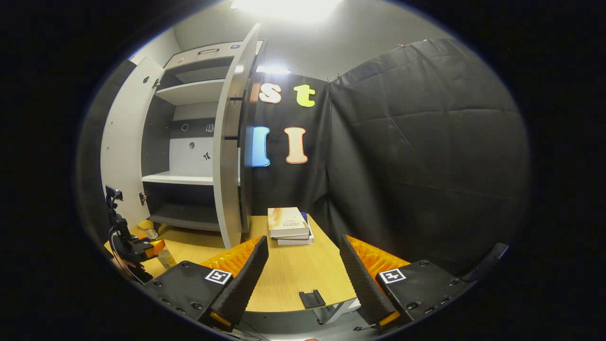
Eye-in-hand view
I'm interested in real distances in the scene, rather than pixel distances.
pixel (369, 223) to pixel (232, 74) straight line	1.004 m
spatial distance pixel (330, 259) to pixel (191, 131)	1.056 m
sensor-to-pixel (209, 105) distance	0.680 m
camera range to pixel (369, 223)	0.821 m
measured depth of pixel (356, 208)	0.933 m
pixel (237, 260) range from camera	0.094 m
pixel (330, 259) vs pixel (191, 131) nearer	pixel (330, 259)
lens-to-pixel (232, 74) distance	0.226 m
